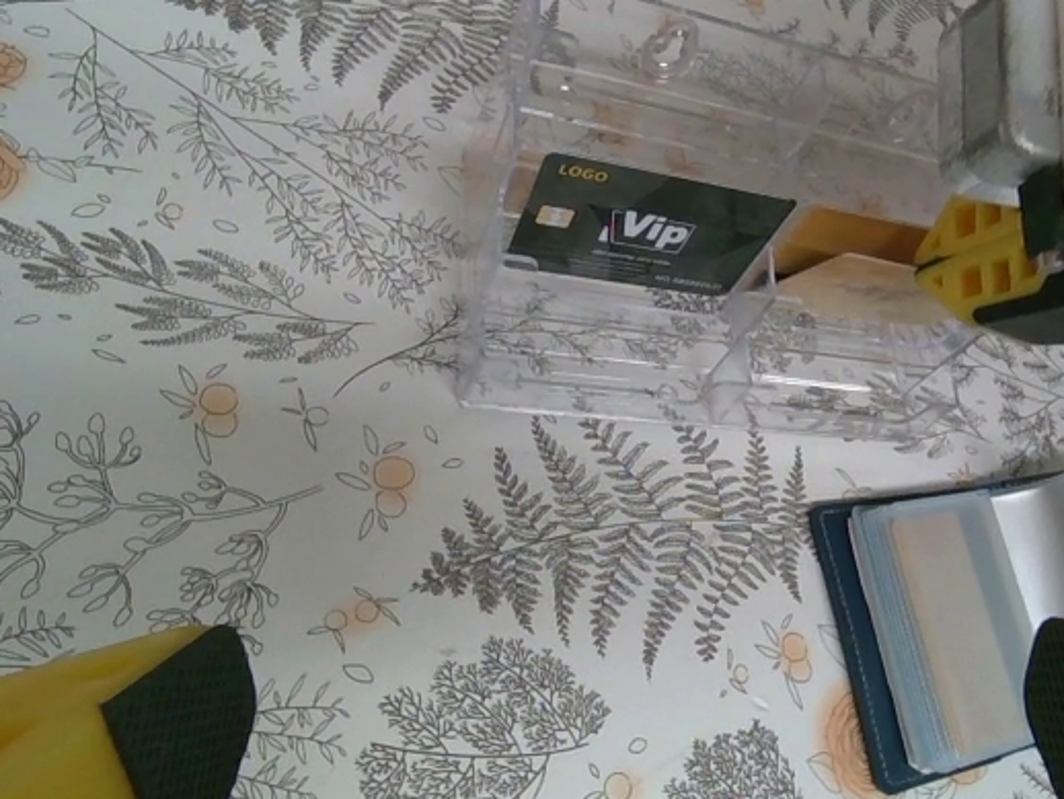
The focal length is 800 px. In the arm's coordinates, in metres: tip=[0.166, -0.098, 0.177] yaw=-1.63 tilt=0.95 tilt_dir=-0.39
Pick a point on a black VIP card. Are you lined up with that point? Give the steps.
Black VIP card: pixel (654, 237)
Spot straight below the gripper: (403, 701)
Offset right in the image ≈ 0.061 m
Offset up in the image ≈ 0.144 m
Image right, in the arm's axes = (cos(yaw), sin(yaw)) = (cos(-1.63), sin(-1.63)) = (-0.059, -0.998)
Image up, in the arm's axes = (-sin(yaw), cos(yaw)) = (0.998, -0.059)
Move = offset right × image right + offset up × image up = 0.061 × (-0.059, -0.998) + 0.144 × (0.998, -0.059) = (0.140, -0.069) m
Goal = tip + move = (0.166, -0.098) + (0.140, -0.069) = (0.306, -0.167) m
Distance to move = √(0.140² + (-0.069)²) = 0.156 m
Lined up (within 0.02 m)? 0.156 ≥ 0.02, so no
